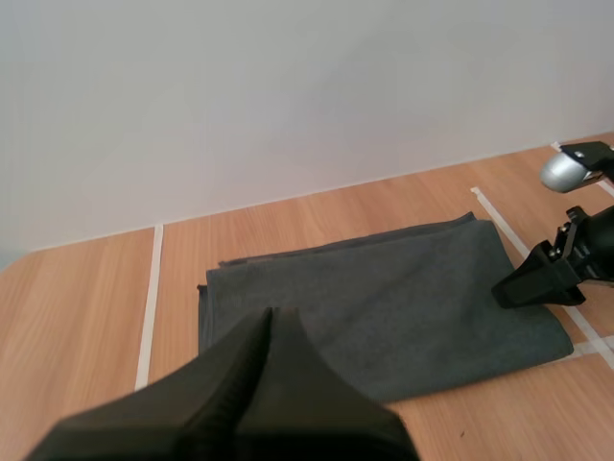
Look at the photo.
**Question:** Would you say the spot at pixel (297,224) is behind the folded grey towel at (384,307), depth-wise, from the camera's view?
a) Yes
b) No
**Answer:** a)

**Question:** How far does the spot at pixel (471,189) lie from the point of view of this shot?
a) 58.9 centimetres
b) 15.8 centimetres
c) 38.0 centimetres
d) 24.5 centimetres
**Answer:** a)

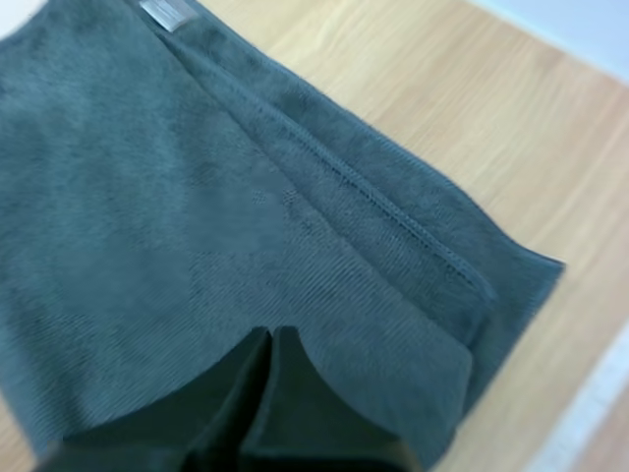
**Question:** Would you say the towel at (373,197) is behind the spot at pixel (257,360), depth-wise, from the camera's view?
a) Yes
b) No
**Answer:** a)

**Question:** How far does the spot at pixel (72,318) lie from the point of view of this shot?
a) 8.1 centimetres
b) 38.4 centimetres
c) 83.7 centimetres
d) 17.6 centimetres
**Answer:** d)

